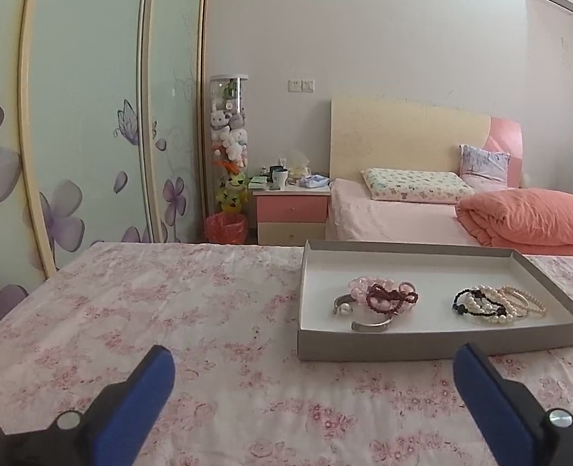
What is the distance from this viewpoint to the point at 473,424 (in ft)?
0.658

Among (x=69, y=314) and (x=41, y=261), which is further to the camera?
(x=41, y=261)

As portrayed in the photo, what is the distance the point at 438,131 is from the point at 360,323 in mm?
2204

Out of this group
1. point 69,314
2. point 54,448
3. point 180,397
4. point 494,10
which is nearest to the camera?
point 54,448

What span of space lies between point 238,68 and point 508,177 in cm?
210.6

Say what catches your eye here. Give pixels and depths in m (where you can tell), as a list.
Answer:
- nightstand (292, 215): 2.088 m
- silver bangle (372, 326)
- pink bed (426, 219): 1.590 m
- shallow grey tray (438, 340): 0.266 m

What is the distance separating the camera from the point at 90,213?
1080mm

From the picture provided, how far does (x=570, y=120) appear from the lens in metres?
2.029

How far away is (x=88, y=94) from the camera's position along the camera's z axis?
3.243 ft

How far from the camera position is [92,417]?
6.5 cm

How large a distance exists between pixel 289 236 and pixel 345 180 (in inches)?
21.33

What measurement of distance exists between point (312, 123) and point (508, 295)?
2.049 meters

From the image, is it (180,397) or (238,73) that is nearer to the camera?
(180,397)

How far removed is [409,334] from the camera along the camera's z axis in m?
0.265

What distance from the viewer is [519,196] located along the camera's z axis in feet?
4.034

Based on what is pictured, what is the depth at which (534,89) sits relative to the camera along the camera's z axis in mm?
1989

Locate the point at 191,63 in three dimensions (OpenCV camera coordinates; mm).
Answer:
(-629, -1099, 1953)

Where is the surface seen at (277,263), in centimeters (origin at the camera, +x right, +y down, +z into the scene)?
(-1.3, 4.2, 48.1)
